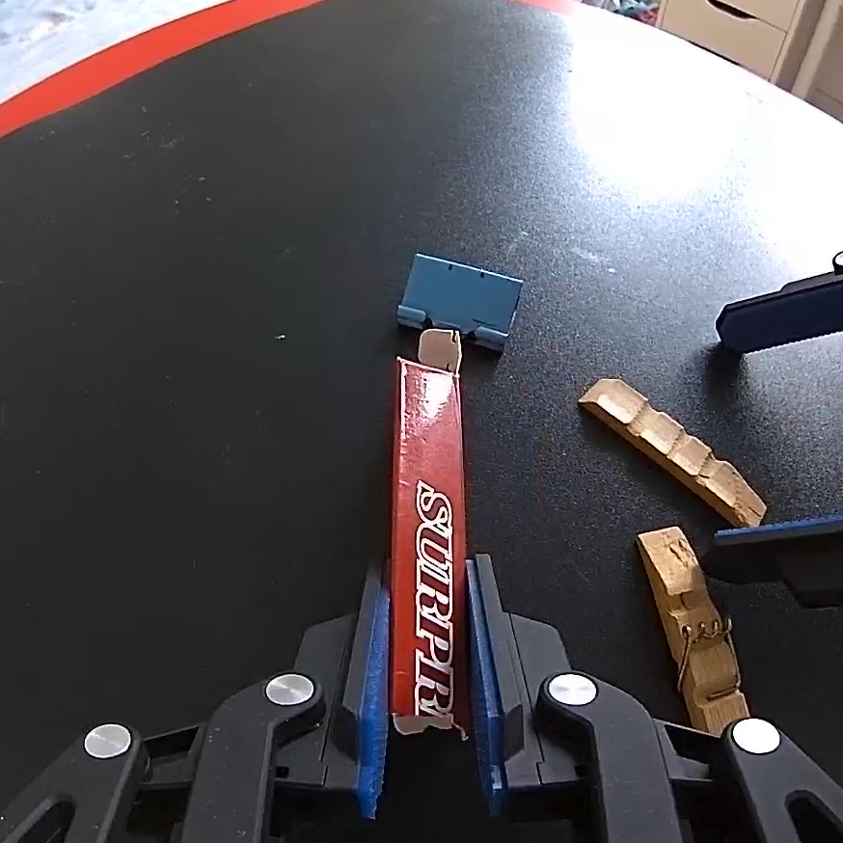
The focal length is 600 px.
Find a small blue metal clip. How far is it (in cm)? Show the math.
Location: (459, 300)
Endpoints: (405, 287), (514, 318)
Apparent span = sqrt((514 - 405)^2 + (318 - 287)^2) = 113 px
Actual span ≈ 3.2 cm
Depth = focal length * actual span / apparent span = 600 * 3.2 / 113 = 17.0 cm
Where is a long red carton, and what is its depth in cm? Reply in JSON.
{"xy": [428, 512], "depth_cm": 11.5}
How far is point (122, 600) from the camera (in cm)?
12.1
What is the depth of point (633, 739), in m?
0.065
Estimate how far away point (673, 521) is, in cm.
14.0
